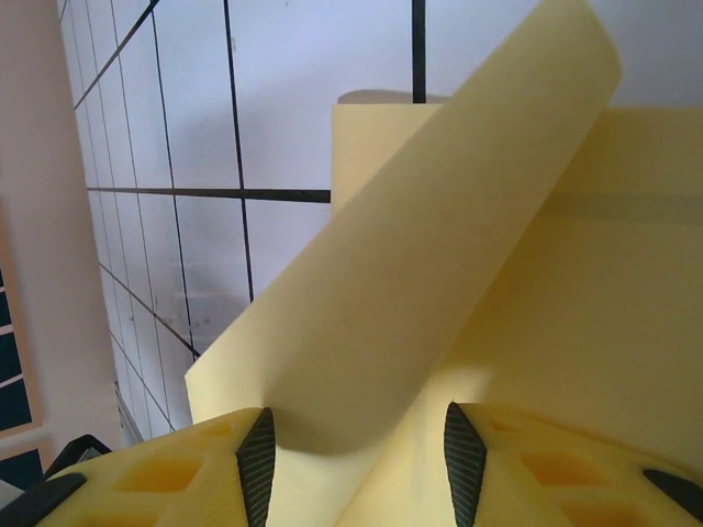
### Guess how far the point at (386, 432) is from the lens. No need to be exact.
Depth: 9 cm.

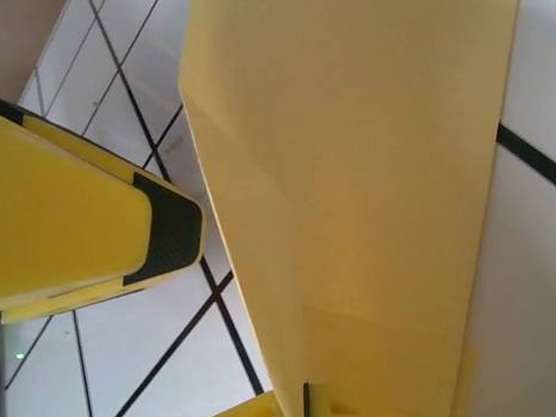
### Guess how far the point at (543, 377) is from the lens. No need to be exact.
Depth: 9 cm.

